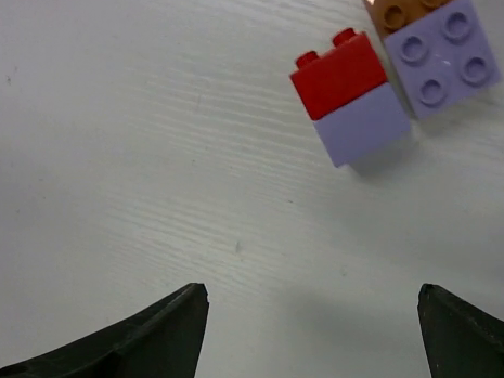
For a person standing where the camera is and facing the same way, which hand, right or left, is farther from the orange-brown brick at pixel (x=406, y=3)?
left

If the gripper shifted slightly right, as seen from its camera, would its distance to the lilac brick at pixel (x=444, y=56) become larger or smaller?
smaller

